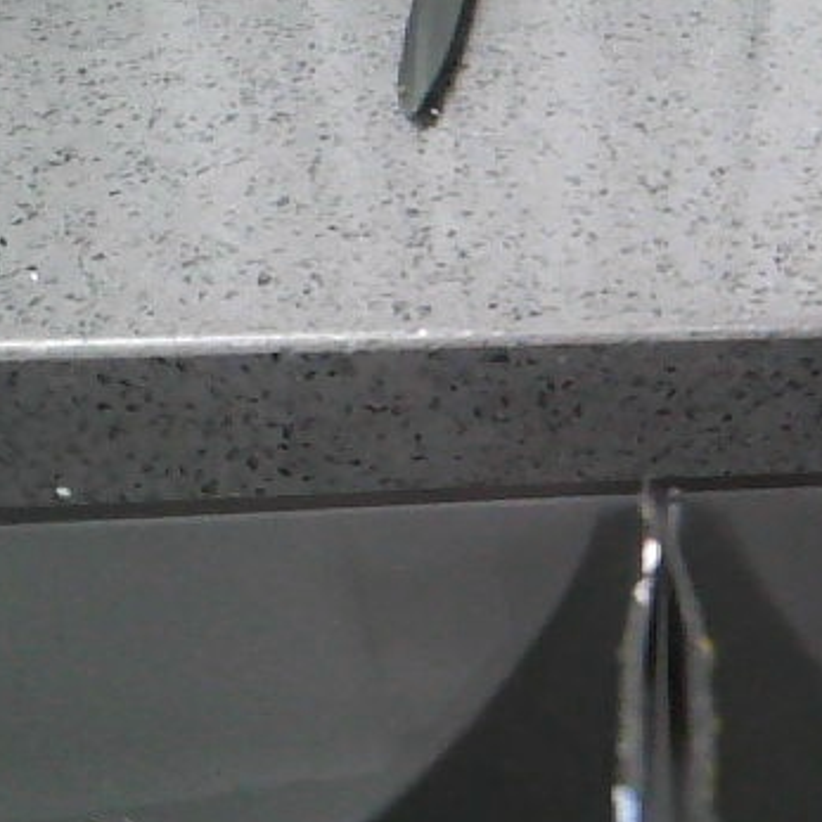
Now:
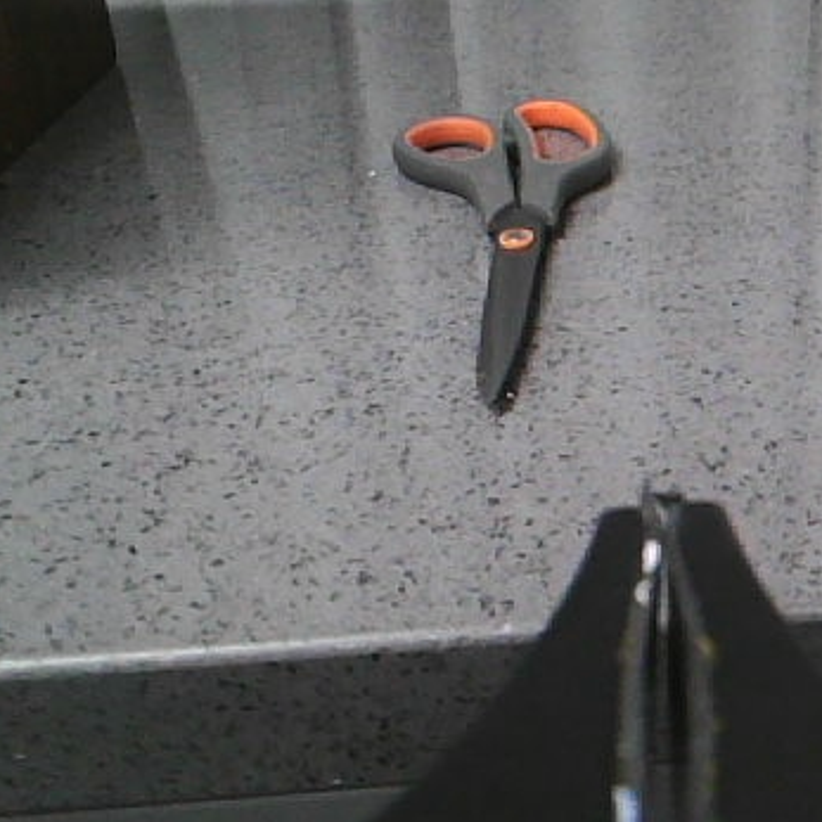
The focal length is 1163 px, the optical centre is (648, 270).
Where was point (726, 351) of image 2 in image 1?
[673, 80]
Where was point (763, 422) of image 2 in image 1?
[711, 150]
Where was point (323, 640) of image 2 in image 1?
[217, 338]
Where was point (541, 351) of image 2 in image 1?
[471, 71]
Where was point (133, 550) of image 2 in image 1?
[3, 241]
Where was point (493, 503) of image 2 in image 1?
[412, 213]
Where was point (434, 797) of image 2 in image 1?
on the gripper
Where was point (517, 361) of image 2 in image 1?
[443, 78]
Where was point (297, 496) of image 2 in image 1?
[191, 197]
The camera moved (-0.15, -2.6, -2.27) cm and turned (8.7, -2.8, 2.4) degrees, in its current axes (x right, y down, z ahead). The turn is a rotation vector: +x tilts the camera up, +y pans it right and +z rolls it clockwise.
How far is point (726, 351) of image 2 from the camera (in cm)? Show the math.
In image 1: (673, 80)
Lens distortion: small
Corrected for the turn = (673, 80) rotated by (-8.7, 2.8, -2.4) degrees = (725, 256)
Parallax in y = 256 - 351 = -95 px
Pixels from centre = 256 - 270 = -14 px
Depth = (focal length * move down - pixels from centre * move ahead) / parallax = (1163 * (-2.6) - (-14) * (-2.27)) / (-95) = (-3023.8 - 31.78) / (-95) = -3055.58 / (-95) = 32.2 cm
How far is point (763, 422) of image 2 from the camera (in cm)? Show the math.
In image 1: (711, 150)
Lens distortion: small
Corrected for the turn = (711, 150) rotated by (-8.7, 2.8, -2.4) degrees = (767, 323)
Parallax in y = 323 - 422 = -99 px
Pixels from centre = 323 - 270 = 53 px
Depth = (focal length * move down - pixels from centre * move ahead) / parallax = (1163 * (-2.6) - 53 * (-2.27)) / (-99) = (-3023.8 - (-120.31)) / (-99) = -2903.49 / (-99) = 29.3 cm
